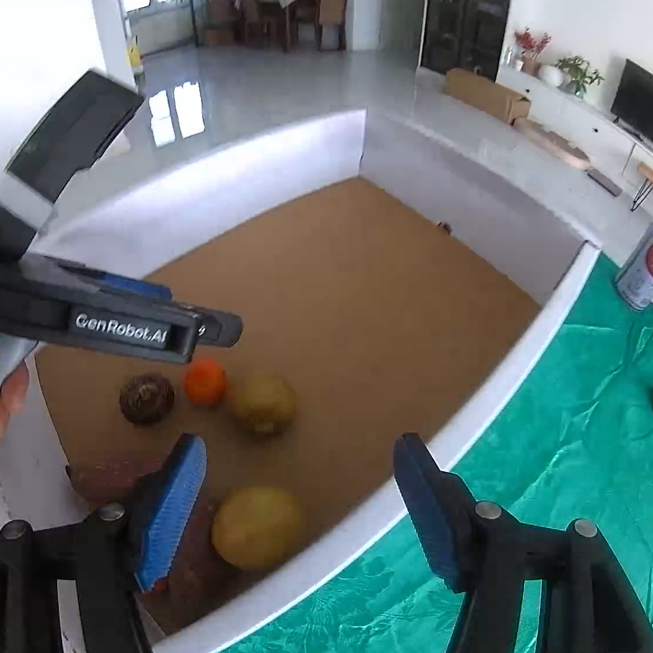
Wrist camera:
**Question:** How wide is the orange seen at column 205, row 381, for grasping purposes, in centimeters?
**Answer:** approximately 3.2 centimeters

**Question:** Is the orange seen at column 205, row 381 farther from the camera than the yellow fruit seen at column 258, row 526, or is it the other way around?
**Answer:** the orange

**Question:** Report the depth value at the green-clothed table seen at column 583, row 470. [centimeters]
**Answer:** approximately 21.4 centimeters

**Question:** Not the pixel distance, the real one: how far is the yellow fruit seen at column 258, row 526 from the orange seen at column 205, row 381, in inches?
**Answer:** approximately 4.2 inches

